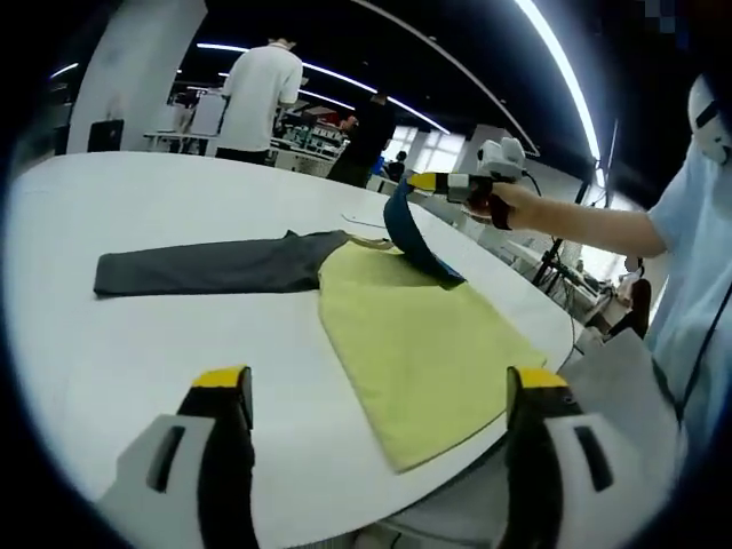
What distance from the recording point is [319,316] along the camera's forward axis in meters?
0.264

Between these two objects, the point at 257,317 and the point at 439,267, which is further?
the point at 439,267

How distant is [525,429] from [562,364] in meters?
0.450

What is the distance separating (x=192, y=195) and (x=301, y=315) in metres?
0.427

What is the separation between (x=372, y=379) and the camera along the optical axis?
21.0cm

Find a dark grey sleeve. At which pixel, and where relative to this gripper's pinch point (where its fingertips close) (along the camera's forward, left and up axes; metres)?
[216, 267], offset (0.128, 0.196, 0.053)

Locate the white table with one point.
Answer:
(172, 182)

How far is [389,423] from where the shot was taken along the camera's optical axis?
17.1cm

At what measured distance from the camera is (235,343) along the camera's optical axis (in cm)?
18.1

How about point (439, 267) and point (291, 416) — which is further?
point (439, 267)

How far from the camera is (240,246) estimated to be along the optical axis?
0.316 m

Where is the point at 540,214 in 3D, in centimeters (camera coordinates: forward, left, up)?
(28.5, -23.8, 7.9)

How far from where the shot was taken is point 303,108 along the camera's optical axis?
202.31 inches

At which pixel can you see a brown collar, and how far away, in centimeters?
[372,243], 51.6 centimeters

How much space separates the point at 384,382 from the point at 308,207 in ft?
1.691

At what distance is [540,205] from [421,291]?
24.1cm

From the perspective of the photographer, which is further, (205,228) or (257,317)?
(205,228)

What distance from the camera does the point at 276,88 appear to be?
1007 millimetres

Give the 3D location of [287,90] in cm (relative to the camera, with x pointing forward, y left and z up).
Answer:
(105.0, 51.8, 103.6)

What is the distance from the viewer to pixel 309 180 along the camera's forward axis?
98.2 centimetres
